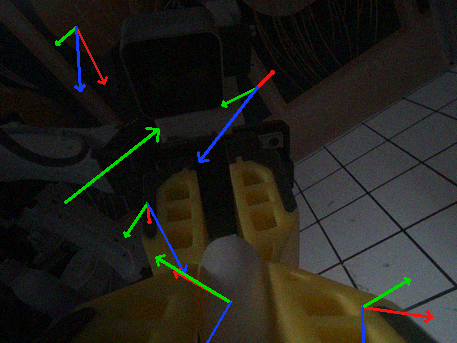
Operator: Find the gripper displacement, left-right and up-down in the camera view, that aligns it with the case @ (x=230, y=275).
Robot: left 0.1 cm, up 1.1 cm
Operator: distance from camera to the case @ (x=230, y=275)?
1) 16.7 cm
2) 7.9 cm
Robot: 2) 7.9 cm
